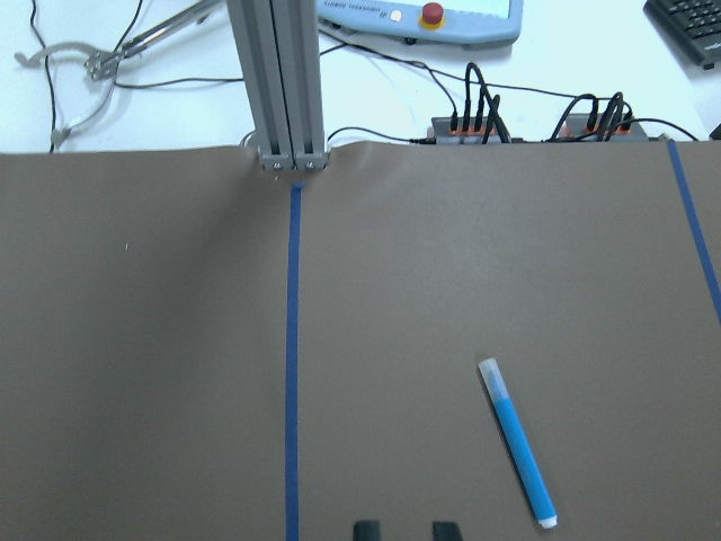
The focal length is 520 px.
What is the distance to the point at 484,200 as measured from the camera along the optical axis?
0.530 meters

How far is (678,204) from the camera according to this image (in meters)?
0.532

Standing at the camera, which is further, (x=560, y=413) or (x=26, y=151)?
(x=26, y=151)

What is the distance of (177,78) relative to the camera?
2.386 feet

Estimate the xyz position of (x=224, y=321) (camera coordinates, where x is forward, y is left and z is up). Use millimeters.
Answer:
(474, 124, -48)

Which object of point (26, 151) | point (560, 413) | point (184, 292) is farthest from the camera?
point (26, 151)

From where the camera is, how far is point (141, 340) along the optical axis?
46.5cm

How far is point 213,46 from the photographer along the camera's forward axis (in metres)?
0.752

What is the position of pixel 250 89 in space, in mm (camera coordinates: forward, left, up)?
(442, 94, 152)

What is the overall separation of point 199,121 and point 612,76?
583 mm

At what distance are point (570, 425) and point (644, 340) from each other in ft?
0.359

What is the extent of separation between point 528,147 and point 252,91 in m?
0.296

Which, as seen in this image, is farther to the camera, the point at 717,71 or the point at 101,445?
the point at 717,71

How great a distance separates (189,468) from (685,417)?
16.55 inches

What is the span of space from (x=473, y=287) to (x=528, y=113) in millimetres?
344

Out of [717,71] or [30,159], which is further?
[717,71]

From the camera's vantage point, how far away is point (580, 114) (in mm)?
694

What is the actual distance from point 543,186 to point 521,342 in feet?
0.563

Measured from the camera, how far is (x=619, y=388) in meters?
0.455

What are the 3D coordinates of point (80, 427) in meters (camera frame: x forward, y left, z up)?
(0.434, 0.235, -0.133)

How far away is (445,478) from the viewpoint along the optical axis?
1.383 feet

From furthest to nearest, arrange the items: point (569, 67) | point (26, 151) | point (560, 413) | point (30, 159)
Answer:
point (569, 67) > point (26, 151) > point (30, 159) > point (560, 413)

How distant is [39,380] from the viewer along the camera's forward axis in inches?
17.69
